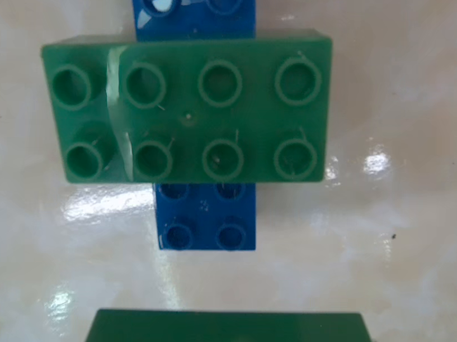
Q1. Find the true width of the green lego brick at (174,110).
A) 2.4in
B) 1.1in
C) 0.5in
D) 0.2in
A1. B) 1.1in

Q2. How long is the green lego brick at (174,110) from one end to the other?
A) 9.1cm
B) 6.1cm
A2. B) 6.1cm

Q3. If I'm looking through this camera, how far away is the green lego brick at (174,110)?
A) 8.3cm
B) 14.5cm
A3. A) 8.3cm

